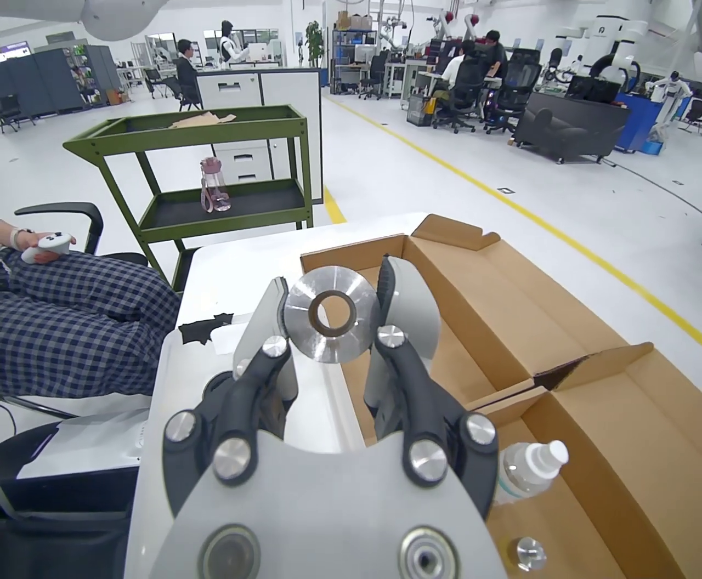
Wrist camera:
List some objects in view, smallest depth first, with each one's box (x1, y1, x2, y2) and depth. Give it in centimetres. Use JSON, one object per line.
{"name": "clear plastic bottle", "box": [494, 440, 569, 505], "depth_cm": 19.1}
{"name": "green utility cart", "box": [64, 105, 313, 292], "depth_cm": 103.8}
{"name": "pink water bottle", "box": [201, 157, 231, 213], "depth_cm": 109.2}
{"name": "white drawer cabinet", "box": [198, 68, 323, 202], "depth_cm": 155.7}
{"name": "black office chair", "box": [484, 60, 542, 134], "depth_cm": 348.5}
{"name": "black office chair", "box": [432, 58, 484, 134], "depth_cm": 384.2}
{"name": "black office chair", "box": [144, 69, 166, 99], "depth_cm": 458.0}
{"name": "cardboard box", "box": [336, 11, 351, 30], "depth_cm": 496.2}
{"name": "cardboard box", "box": [350, 14, 364, 30], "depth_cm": 496.3}
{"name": "black office chair", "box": [359, 51, 388, 100], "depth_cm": 556.7}

